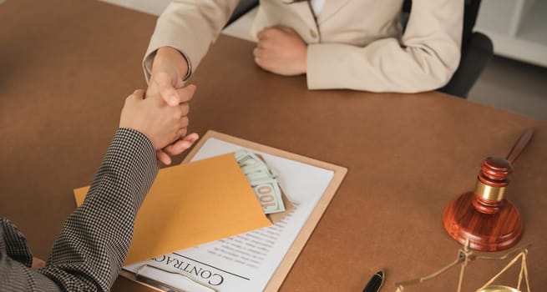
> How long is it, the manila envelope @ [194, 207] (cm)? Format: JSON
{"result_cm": 29}
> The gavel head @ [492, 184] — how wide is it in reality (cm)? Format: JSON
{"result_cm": 4}
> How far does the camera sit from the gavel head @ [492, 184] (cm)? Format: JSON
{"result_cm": 127}
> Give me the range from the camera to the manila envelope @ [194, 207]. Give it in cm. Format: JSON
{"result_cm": 136}
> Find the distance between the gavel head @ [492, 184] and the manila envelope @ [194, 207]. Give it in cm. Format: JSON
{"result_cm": 41}
